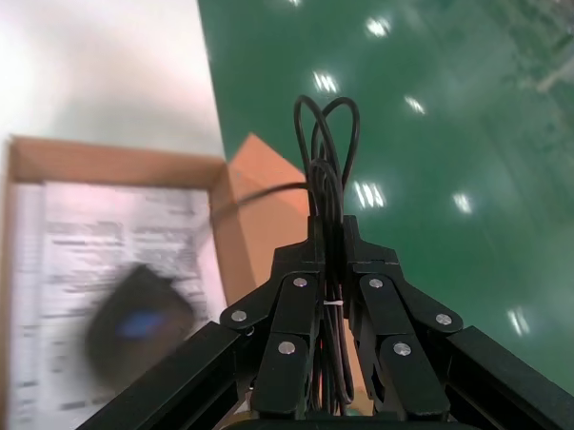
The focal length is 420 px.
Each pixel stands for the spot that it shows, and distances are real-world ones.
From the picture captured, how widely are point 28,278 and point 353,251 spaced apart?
0.29 metres

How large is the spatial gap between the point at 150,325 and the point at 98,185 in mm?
136

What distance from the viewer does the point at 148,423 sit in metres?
0.07

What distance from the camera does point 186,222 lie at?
1.298 feet

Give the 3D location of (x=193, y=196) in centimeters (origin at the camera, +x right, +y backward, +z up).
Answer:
(-9.1, -41.4, 1.8)

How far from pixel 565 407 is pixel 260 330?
0.212ft

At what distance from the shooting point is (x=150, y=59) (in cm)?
49.3

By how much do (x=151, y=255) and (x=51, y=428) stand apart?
143mm

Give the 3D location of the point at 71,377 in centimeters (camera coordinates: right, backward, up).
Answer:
(-15.4, -30.2, -11.7)

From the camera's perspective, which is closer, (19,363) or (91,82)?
(19,363)

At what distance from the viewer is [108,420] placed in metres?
0.07

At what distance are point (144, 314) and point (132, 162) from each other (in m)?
0.13

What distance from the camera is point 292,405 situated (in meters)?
0.07

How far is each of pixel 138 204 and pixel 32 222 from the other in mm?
83

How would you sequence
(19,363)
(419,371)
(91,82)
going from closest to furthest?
1. (419,371)
2. (19,363)
3. (91,82)

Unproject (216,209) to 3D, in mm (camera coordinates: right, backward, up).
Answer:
(-67, -402, 5)

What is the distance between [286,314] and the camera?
0.327ft

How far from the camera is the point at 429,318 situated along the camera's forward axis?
0.323 feet

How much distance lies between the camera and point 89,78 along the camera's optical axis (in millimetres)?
445

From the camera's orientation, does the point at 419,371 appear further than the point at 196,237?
No

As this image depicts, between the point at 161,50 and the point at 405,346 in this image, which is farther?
the point at 161,50

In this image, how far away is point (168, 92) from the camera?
1.569ft

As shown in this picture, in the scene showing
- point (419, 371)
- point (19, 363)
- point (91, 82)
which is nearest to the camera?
point (419, 371)
